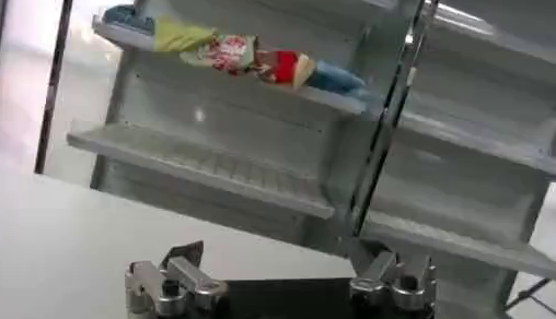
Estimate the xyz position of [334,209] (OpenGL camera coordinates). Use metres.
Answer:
(0.189, -0.168, -1.223)

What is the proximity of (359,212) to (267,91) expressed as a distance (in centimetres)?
64.9

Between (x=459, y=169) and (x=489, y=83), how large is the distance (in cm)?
35.4

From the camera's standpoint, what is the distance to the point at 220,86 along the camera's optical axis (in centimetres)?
147.8

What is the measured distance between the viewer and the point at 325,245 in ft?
4.073

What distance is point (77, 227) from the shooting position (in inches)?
18.57

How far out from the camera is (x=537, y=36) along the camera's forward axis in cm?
123.4

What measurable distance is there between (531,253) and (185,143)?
1464mm

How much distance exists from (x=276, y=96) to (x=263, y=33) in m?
0.260

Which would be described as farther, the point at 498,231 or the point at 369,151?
the point at 498,231

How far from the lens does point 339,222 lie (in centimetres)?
116.5

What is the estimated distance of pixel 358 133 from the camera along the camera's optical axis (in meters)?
1.233

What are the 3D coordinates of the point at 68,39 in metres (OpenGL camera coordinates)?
(-0.599, 0.341, -1.024)

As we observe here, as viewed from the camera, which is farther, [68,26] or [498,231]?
[498,231]

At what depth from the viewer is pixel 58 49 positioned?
993 mm

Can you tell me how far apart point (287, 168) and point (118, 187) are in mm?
717

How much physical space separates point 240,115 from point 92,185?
0.681m

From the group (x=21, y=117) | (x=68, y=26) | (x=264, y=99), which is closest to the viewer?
(x=68, y=26)

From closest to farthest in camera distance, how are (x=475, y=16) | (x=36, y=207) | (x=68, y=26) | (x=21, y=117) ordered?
(x=36, y=207), (x=68, y=26), (x=475, y=16), (x=21, y=117)

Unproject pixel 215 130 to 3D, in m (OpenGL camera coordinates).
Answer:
(-0.263, 0.119, -1.510)

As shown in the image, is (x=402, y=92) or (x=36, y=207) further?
(x=402, y=92)

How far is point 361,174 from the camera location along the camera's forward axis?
3.599 feet

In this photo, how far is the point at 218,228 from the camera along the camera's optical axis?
2.008ft
